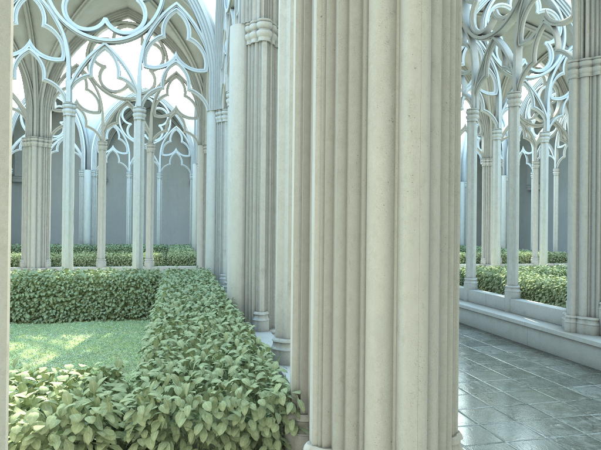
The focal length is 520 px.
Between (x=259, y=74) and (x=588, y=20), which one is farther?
(x=588, y=20)

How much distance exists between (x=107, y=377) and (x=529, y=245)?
27763 mm

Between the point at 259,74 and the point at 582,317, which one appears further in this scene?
the point at 582,317

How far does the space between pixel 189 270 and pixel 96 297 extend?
5.52 feet

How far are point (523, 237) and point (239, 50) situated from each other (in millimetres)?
25533

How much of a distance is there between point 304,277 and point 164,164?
2560 centimetres

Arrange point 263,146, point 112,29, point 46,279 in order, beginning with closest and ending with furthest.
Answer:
point 263,146 < point 46,279 < point 112,29

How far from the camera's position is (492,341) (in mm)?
8060

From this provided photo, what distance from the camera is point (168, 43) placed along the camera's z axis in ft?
48.5

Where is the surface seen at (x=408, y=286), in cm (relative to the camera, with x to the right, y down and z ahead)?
(43, 25, 206)

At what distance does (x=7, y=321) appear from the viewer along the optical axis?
1994mm

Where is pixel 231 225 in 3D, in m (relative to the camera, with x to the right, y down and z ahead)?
(-0.79, 0.00, 5.96)

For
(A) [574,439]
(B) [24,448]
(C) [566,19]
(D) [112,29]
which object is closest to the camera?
(B) [24,448]

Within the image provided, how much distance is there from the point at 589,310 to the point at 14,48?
14091 mm

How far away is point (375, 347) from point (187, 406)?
39.3 inches

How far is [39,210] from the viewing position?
45.4 ft

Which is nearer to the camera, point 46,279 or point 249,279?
point 249,279

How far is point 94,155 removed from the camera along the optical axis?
72.9ft

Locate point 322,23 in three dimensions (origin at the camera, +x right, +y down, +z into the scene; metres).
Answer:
(0.10, -0.88, 2.26)

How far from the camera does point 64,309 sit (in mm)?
9011

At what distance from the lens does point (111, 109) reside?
22.4m

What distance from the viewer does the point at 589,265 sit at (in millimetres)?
6985

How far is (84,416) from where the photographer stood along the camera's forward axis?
2373mm
